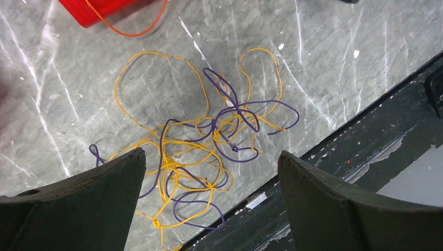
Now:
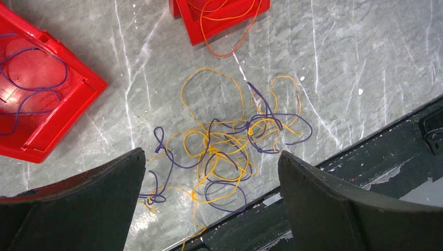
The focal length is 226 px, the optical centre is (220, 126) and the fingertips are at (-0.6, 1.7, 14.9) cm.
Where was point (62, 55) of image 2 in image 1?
out of view
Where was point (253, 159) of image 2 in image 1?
[227, 161]
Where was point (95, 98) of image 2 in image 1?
out of view
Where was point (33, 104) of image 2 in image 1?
out of view
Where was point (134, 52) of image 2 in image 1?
[32, 41]
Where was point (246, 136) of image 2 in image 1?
[211, 143]
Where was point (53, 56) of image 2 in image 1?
out of view
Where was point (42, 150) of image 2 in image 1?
out of view
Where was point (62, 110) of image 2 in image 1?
out of view
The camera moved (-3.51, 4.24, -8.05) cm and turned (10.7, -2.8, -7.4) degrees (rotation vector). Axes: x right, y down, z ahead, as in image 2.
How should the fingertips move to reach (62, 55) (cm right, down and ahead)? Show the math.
Same point in image 1: out of view, so can't triangulate
Depth ~ 22.3 cm
Right of the camera ~ -15.8 cm
Down from the camera ~ -7.1 cm
Offset = (right, down, depth) - fingertips = (-15.8, -7.1, 22.3) - (-0.6, 1.7, 14.9) = (-15.2, -8.8, 7.4) cm
Between the fingers? no
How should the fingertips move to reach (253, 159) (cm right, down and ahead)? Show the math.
Same point in image 1: (227, 161)
Lens distortion: small
Corrected for the turn = (227, 161) rotated by (-10.7, 2.8, 7.4) degrees = (231, 207)
Parallax in y = 207 - 159 = 48 px
Pixels from centre = 207 - 126 = 81 px
Depth = (focal length * move down - pixels from centre * move ahead) / parallax = (226 * 4.24 - 81 * (-8.05)) / 48 = (958.24 - (-652.05)) / 48 = 1610.29 / 48 = 33.5 cm
Right of the camera = (x - centre x) * depth / focal length = (253 - 220) * 33.5 / 226 = 4.9 cm
Down from the camera = (y - centre y) * depth / focal length = (159 - 126) * 33.5 / 226 = 4.9 cm
Offset = (right, down, depth) - fingertips = (4.9, 4.9, 33.5) - (-0.6, 1.7, 14.9) = (5.5, 3.2, 18.6) cm
Between the fingers? no
